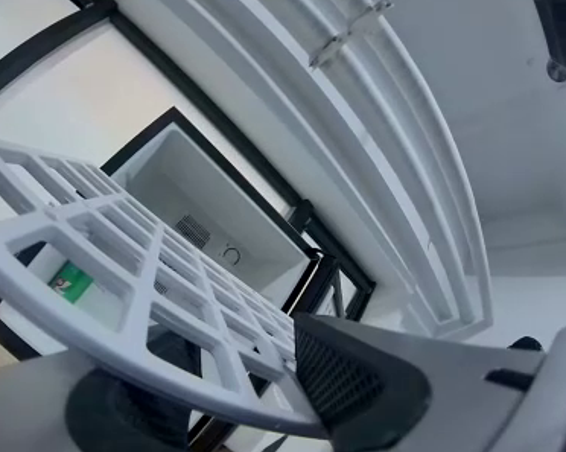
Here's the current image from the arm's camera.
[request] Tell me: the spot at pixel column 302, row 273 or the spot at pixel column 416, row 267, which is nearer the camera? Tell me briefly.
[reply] The spot at pixel column 302, row 273 is nearer the lens.
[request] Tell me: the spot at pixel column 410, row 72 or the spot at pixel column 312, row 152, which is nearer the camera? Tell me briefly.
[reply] The spot at pixel column 410, row 72 is nearer the lens.
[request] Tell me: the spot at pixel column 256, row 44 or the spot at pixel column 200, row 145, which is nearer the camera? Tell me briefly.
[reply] The spot at pixel column 200, row 145 is nearer the lens.
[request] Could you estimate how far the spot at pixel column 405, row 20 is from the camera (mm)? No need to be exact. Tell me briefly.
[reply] Close to 1244 mm.
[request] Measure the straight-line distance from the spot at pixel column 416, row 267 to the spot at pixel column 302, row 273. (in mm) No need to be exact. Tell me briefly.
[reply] Straight line: 1594 mm.
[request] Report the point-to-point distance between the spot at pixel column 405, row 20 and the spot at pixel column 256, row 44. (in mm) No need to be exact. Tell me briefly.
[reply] About 1283 mm apart.
